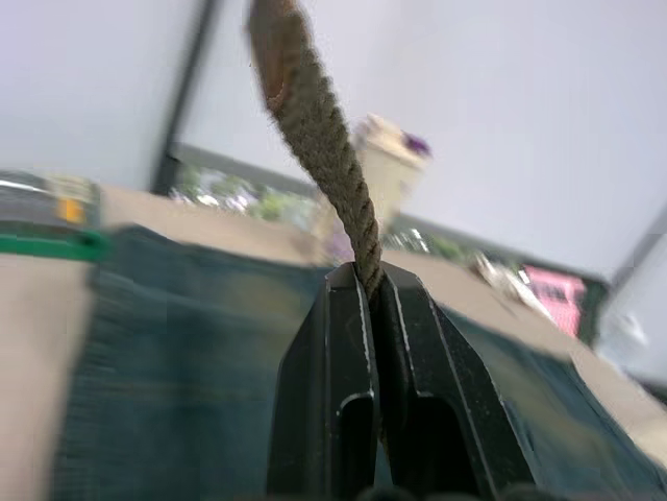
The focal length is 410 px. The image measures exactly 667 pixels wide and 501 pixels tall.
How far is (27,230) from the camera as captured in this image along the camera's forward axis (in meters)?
0.303

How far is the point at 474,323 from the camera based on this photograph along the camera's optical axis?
0.546 m

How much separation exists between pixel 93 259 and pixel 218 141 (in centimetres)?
40.5

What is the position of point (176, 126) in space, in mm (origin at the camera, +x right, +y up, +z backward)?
(-246, 193, -641)

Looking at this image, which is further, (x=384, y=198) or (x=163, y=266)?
(x=384, y=198)

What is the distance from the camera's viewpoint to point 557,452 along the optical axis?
0.344 meters

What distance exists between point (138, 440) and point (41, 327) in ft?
0.351

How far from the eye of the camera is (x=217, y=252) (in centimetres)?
42.2

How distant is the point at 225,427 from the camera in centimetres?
23.4

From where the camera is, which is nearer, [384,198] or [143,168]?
[384,198]

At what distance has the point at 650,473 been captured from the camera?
38.3cm

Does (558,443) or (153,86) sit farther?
(153,86)

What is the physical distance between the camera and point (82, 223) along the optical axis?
335mm

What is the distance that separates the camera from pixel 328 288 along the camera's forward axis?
2.98 inches

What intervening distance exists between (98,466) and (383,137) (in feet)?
1.247

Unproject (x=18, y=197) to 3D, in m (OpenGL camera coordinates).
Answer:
(-0.260, 0.043, -0.334)

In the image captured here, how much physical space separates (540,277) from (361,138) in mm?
637
